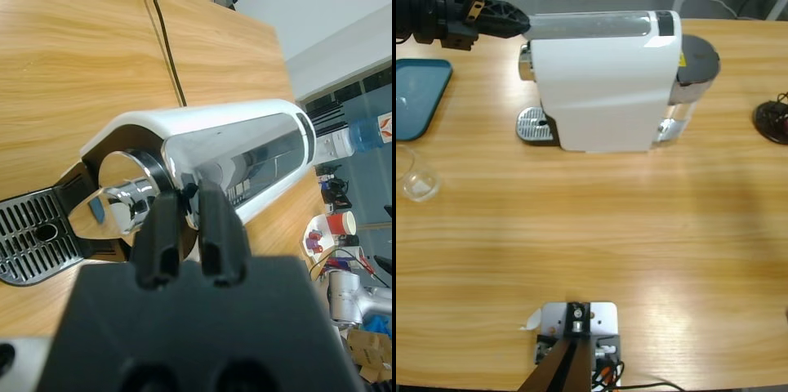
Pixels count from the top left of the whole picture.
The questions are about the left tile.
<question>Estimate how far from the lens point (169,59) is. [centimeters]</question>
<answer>The depth is 44.0 centimeters.</answer>
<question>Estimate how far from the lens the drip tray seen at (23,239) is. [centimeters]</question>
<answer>The depth is 21.3 centimeters.</answer>
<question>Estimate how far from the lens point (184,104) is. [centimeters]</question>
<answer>The depth is 45.1 centimeters.</answer>
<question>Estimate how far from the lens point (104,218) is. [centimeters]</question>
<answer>The depth is 13.0 centimeters.</answer>
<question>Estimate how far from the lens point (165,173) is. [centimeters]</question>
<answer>The depth is 12.9 centimeters.</answer>
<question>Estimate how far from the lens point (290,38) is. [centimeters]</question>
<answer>The depth is 203.8 centimeters.</answer>
